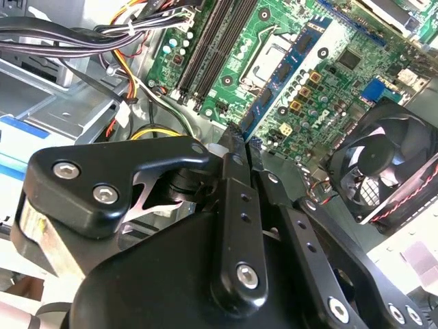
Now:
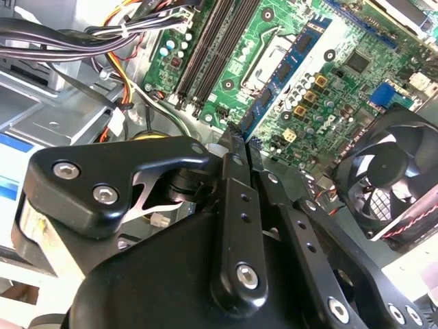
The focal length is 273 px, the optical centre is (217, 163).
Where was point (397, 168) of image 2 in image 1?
[384, 157]
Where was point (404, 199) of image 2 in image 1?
[391, 186]
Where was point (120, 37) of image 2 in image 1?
[127, 35]
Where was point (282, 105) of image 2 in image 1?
[279, 101]
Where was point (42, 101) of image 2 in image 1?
[54, 93]
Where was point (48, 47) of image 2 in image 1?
[60, 44]
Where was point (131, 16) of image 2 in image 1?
[136, 15]
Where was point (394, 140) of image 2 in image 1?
[383, 132]
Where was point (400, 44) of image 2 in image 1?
[388, 42]
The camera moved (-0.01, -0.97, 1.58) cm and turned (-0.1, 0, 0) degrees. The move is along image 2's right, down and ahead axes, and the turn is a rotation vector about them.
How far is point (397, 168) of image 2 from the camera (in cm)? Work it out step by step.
Match in image 1: (384, 157)
Lens distortion: small
Without the rotation = (384, 157) rotated by (0.1, 0, 0) degrees = (384, 157)
Shift in x = 384 − 397 = -13 px
Pixels from centre = 384 − 217 = 167 px
Depth = (focal length × move right − pixels from centre × move ahead) / shift = (273 × (-0.01) − 167 × 1.58) / (-13) = (-2.73 − 263.86) / (-13) = -266.59 / (-13) = 20.5 cm
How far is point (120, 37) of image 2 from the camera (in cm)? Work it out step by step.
Match in image 1: (127, 35)
Lens distortion: small
Without the rotation = (127, 35) rotated by (0.1, 0, 0) degrees = (127, 34)
Shift in x = 127 − 120 = 7 px, too small to triangulate
Depth by eye ≈ 20.8 cm
